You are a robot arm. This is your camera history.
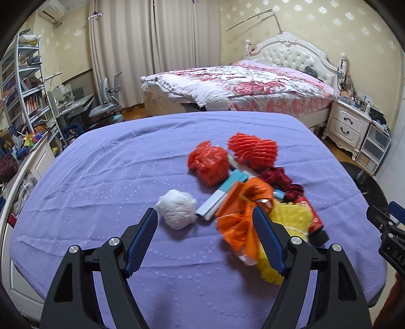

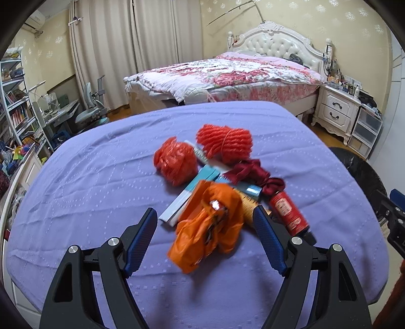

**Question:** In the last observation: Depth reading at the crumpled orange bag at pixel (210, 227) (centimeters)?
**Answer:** 11.4 cm.

